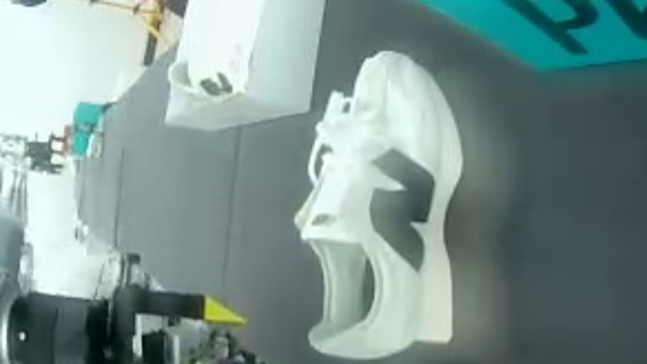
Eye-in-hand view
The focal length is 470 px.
Prompt: What's the real length of the shoe at [384, 160], longest dimension?
Response: 28.0 centimetres

